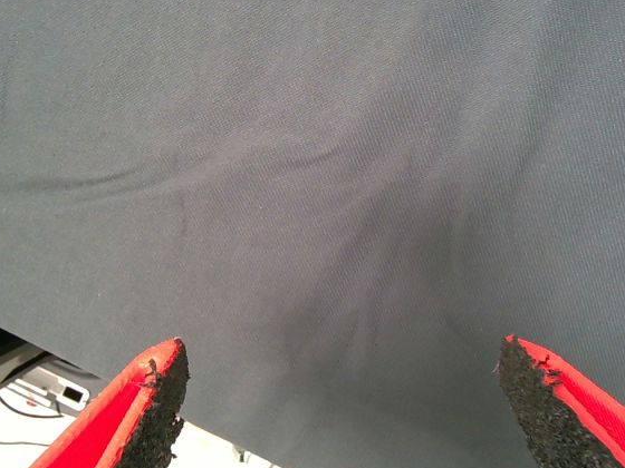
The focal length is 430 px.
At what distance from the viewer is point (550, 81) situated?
0.146 m

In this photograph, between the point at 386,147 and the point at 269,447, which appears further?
the point at 269,447

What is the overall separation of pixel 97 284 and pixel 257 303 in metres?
0.067

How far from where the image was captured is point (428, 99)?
150 millimetres

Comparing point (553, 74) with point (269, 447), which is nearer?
point (553, 74)

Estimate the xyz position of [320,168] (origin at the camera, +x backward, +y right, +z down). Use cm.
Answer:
(-15.8, 0.3, -2.4)

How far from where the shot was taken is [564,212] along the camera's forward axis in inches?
6.20

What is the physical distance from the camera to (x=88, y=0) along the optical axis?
5.80 inches

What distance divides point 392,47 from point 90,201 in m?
0.125

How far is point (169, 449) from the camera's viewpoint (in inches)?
3.29

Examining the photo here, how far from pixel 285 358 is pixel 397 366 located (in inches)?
1.85

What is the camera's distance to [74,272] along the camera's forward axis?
0.174 meters

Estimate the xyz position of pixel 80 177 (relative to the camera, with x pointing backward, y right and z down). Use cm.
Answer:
(-16.4, -8.9, -2.2)

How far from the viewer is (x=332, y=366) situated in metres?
0.179

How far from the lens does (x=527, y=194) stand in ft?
0.513

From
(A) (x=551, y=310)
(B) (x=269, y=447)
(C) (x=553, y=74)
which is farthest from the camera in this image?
(B) (x=269, y=447)

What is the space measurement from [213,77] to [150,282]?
8.4 centimetres

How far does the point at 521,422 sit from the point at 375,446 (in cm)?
11.4

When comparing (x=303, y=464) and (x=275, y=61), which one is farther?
(x=303, y=464)

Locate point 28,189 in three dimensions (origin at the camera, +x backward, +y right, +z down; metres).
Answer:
(-0.166, -0.111, -0.017)

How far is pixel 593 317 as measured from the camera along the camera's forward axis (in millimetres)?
167

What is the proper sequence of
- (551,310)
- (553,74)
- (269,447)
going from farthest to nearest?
(269,447)
(551,310)
(553,74)

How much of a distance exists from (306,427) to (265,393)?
2.4 centimetres
